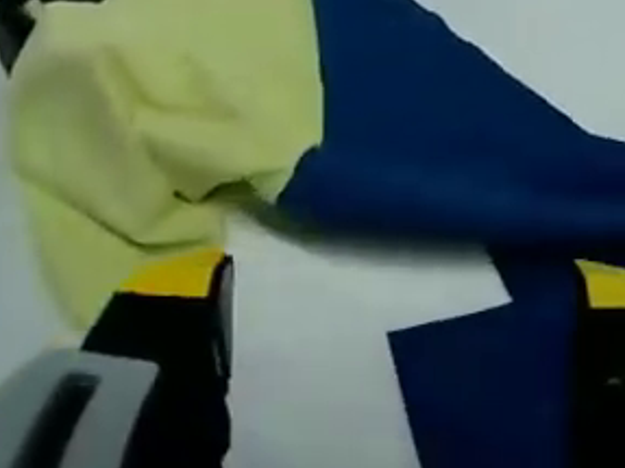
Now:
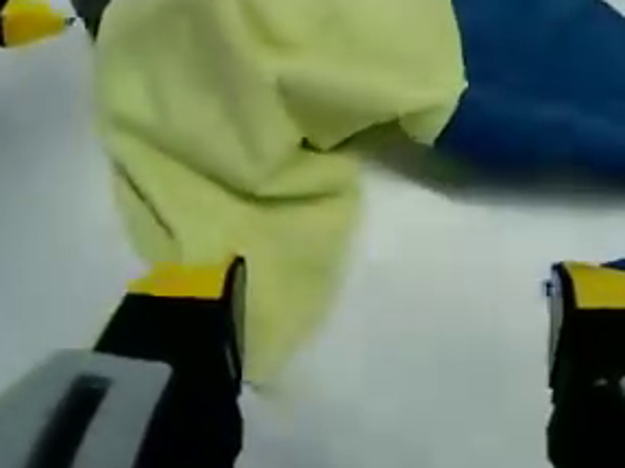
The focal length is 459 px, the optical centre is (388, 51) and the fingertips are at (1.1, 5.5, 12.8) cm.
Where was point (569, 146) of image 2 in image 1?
[415, 203]
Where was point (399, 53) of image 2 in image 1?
[261, 107]
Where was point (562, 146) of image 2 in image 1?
[408, 203]
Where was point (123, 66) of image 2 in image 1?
[27, 114]
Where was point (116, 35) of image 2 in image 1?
[23, 84]
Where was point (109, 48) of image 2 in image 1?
[18, 96]
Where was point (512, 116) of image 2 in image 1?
[362, 172]
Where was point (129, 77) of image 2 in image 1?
[31, 126]
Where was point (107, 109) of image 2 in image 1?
[15, 155]
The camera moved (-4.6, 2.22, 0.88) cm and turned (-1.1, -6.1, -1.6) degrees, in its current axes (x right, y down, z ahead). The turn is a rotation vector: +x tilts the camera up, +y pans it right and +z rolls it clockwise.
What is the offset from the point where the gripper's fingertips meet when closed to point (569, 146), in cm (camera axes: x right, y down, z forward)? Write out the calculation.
Same point in image 1: (415, 203)
Lens distortion: too large to triangulate
Depth ~ 16.8 cm
Right of the camera ~ 7.1 cm
Down from the camera ~ 3.8 cm
From the fingertips = (right, down, depth) - fingertips = (7.1, 3.8, 16.8) - (1.1, 5.5, 12.8) = (6.0, -1.7, 4.0) cm
If I closed now, would that point be between the fingertips? no
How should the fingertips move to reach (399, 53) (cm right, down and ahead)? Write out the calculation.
Same point in image 1: (261, 107)
Lens distortion: small
With the camera's turn undone = (261, 107) rotated by (1.1, 6.1, 1.6) degrees = (311, 94)
Disparity in x = 311 - 399 = -88 px
Pixels from centre = 311 - 388 = -77 px
Depth = (focal length * move right - pixels from centre * move ahead) / disparity = (459 * (-4.6) - (-77) * 0.88) / (-88) = (-2111.4 - (-67.76)) / (-88) = -2043.64 / (-88) = 23.2 cm
Right of the camera = (x - centre x) * depth / focal length = (399 - 388) * 23.2 / 459 = 0.6 cm
Down from the camera = (y - centre y) * depth / focal length = (53 - 51) * 23.2 / 459 = 0.1 cm
From the fingertips = (right, down, depth) - fingertips = (0.6, 0.1, 23.2) - (1.1, 5.5, 12.8) = (-0.5, -5.4, 10.4) cm
If I closed now, would that point be between the fingertips? no
